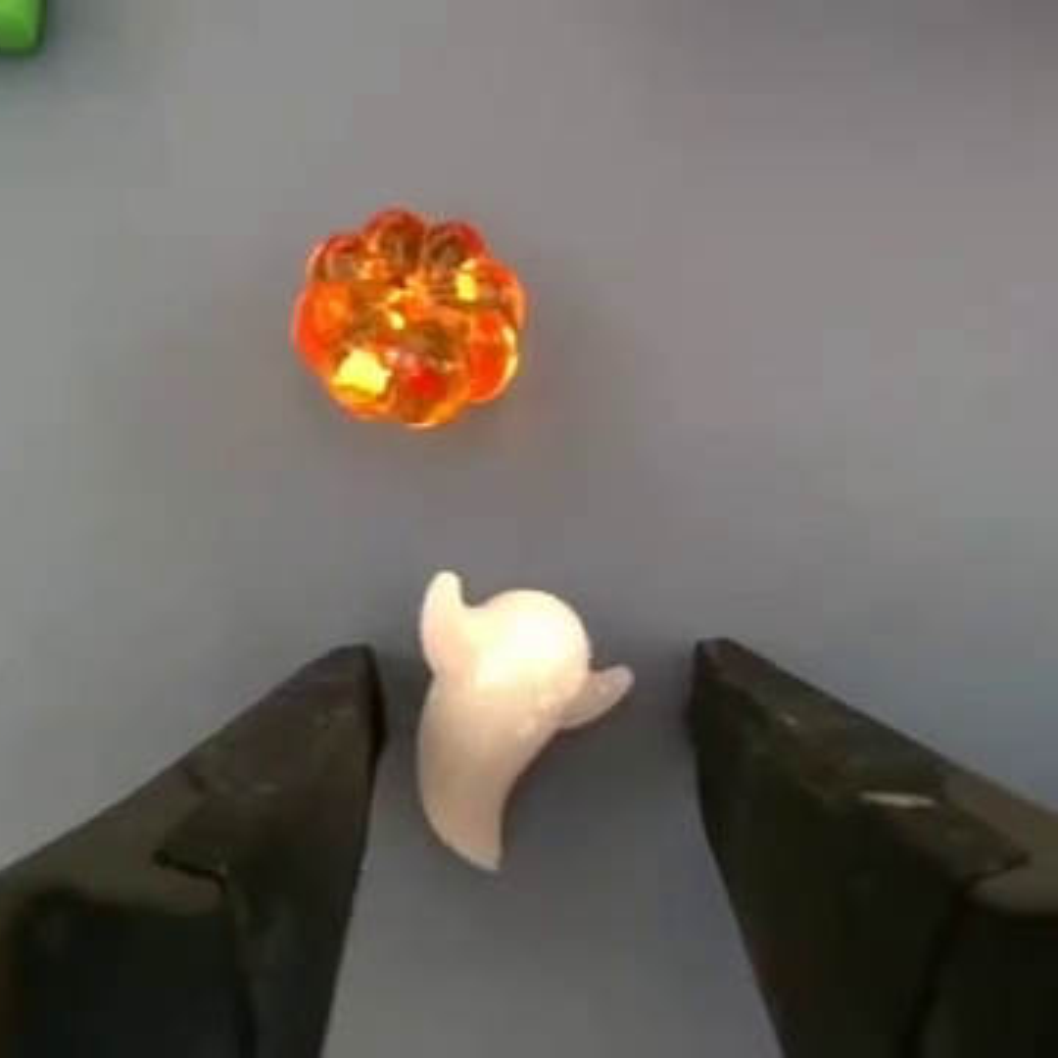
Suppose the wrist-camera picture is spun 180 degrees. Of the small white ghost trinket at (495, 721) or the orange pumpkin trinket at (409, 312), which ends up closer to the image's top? the small white ghost trinket
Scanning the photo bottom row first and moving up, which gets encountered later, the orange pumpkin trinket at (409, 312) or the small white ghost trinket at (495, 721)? the orange pumpkin trinket
